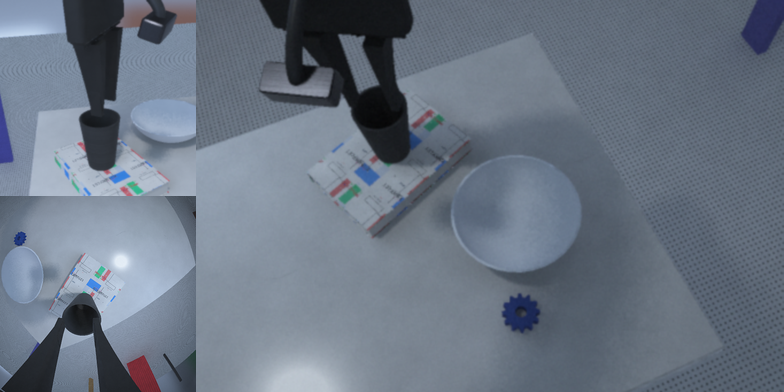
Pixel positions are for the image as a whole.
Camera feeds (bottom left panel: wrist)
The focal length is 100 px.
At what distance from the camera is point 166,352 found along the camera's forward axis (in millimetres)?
1704

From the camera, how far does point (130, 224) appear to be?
215 mm

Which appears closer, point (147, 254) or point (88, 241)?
point (88, 241)

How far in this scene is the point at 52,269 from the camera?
0.234 metres

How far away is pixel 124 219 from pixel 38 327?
42.4 centimetres

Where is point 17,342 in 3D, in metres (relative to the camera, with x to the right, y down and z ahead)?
(-1.550, 0.981, 1.321)

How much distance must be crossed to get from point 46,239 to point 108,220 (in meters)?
0.171

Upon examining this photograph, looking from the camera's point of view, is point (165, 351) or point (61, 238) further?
point (165, 351)

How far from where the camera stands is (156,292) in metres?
0.277

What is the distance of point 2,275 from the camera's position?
185 mm

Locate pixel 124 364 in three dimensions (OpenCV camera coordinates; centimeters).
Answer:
(59.8, 143.5, 163.5)

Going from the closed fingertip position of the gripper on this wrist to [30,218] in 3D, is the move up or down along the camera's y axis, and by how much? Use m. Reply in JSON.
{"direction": "up", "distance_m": 0.267}

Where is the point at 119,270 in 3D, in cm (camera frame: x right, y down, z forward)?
(5.8, -6.2, 25.0)

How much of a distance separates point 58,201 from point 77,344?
1601 millimetres

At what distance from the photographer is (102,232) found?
8.60 inches

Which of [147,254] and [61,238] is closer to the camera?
[61,238]

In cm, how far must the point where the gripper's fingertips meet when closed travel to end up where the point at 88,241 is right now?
19.4

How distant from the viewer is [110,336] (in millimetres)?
1363

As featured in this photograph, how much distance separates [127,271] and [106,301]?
9.7 cm

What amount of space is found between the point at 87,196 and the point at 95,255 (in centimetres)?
18.6

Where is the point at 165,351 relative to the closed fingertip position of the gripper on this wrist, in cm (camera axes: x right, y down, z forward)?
(164.8, 126.3, 154.7)

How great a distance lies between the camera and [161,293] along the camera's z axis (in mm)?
280

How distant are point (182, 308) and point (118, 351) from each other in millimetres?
1420

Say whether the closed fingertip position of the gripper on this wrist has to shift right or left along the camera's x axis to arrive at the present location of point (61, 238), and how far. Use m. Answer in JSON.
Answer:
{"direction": "left", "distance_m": 0.063}

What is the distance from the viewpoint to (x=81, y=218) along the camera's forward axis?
0.202m
